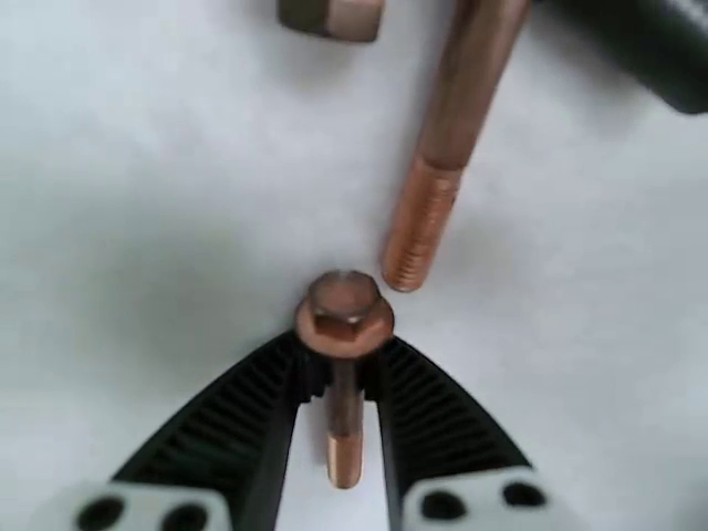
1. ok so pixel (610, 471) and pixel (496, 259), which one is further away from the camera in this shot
pixel (610, 471)
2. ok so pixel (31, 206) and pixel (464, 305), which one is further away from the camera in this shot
pixel (464, 305)
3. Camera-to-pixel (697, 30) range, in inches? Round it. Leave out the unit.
3
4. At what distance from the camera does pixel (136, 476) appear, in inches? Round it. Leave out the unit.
3
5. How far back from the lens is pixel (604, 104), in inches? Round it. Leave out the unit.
4
